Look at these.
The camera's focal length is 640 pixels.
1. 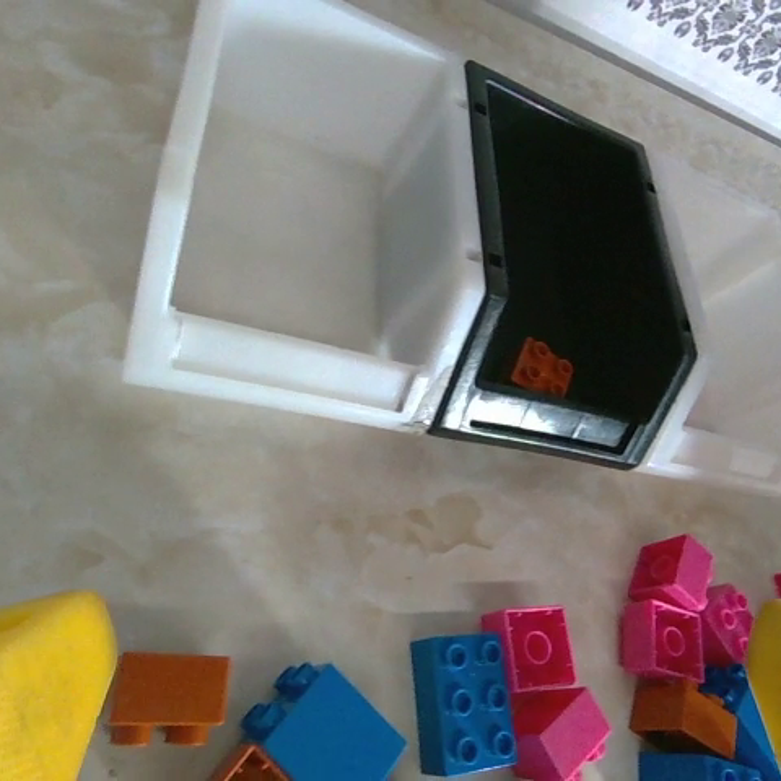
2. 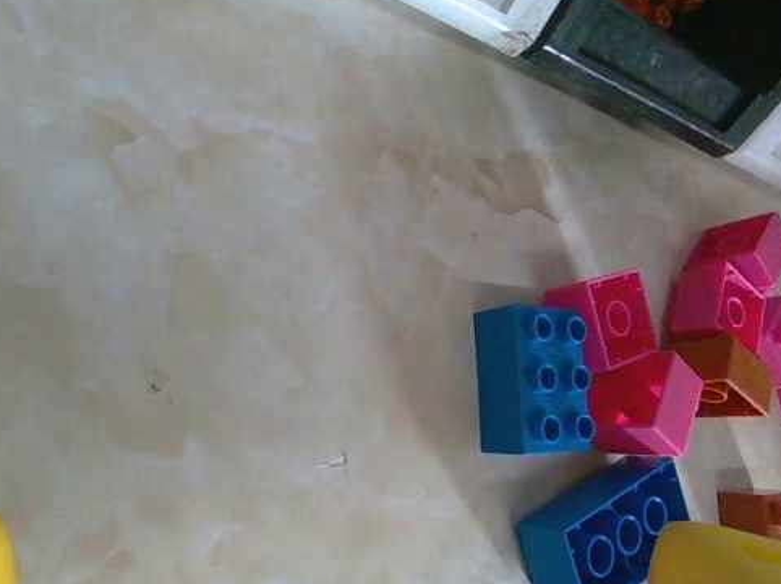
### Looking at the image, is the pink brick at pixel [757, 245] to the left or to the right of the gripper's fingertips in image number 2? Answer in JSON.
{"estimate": "right"}

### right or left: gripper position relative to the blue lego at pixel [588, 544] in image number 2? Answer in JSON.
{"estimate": "left"}

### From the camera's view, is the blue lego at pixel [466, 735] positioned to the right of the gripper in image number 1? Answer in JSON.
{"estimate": true}

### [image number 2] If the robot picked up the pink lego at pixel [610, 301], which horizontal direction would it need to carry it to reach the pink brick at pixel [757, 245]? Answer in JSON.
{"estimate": "right"}

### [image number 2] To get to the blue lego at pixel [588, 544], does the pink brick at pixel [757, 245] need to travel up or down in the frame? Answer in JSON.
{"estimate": "down"}

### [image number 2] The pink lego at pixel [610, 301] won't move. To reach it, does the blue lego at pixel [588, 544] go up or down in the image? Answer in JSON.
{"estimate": "up"}

